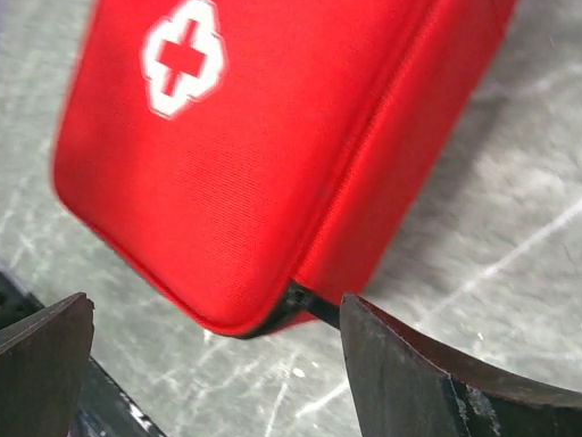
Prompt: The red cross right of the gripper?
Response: no

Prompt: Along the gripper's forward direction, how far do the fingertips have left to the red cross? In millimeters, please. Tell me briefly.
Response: Around 159 mm to go.

